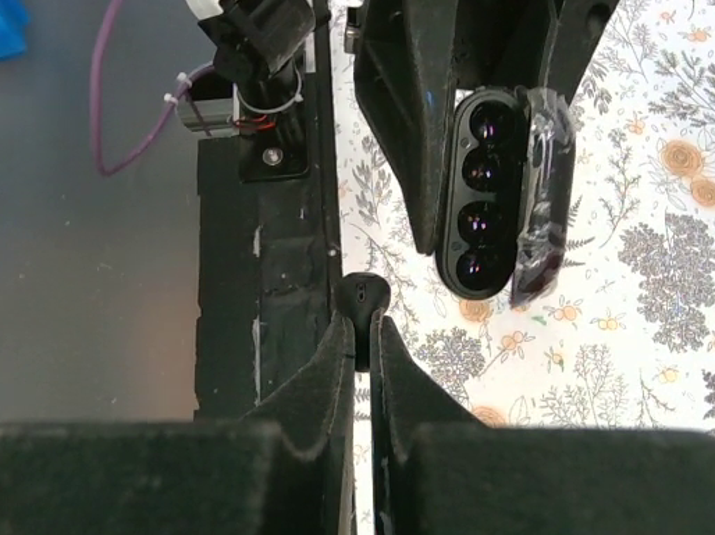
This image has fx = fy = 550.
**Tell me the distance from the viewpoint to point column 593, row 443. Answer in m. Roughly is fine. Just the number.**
0.03

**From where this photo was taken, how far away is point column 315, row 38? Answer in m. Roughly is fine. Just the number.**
0.59

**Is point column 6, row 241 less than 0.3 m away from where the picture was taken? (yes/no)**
No.

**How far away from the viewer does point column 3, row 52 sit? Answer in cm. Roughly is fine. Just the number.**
60

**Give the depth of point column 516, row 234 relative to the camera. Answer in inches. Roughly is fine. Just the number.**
7

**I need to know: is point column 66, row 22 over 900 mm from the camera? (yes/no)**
No.

